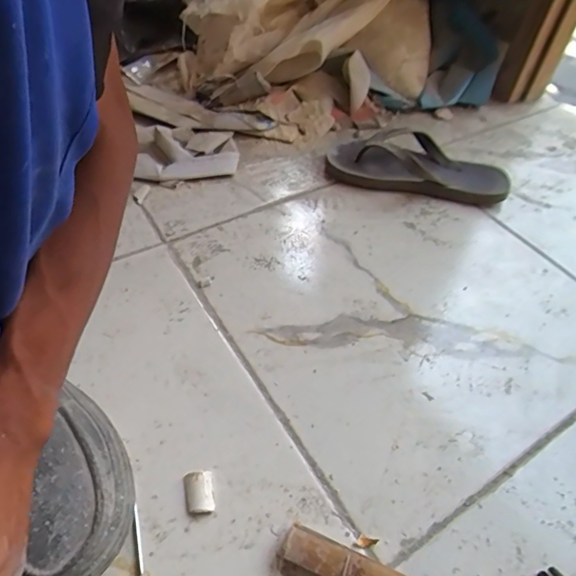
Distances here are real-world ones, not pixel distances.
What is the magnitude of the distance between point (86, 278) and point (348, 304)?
10.80 inches

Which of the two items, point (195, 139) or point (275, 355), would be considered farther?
point (195, 139)

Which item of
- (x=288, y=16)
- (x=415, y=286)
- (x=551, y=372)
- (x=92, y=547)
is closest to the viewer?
(x=92, y=547)

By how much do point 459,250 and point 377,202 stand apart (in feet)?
0.41

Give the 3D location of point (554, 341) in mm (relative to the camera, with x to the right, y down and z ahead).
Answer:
(278, 56, 468)

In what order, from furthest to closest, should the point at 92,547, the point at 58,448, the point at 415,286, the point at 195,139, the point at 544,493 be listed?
the point at 195,139 → the point at 415,286 → the point at 544,493 → the point at 58,448 → the point at 92,547

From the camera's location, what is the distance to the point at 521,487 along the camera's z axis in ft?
1.22

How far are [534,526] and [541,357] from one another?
0.17 m

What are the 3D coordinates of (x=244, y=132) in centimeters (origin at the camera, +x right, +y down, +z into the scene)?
(-6.7, -23.8, 68.5)

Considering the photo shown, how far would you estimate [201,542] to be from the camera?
1.092 feet

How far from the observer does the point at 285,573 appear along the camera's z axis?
32.4cm

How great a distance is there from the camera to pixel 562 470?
0.38 m

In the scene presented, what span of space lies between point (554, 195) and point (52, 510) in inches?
26.93

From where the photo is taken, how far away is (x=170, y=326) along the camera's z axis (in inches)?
18.22

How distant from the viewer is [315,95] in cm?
71.8

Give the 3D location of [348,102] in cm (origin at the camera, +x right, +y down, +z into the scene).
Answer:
(9.8, -29.9, 72.3)

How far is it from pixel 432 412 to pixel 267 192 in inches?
14.14

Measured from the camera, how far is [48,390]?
0.972ft

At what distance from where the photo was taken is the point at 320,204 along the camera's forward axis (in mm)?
606

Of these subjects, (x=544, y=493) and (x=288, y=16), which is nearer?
(x=544, y=493)

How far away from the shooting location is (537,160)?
68.1 centimetres

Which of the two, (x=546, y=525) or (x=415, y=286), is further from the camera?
(x=415, y=286)

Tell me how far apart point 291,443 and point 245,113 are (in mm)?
526
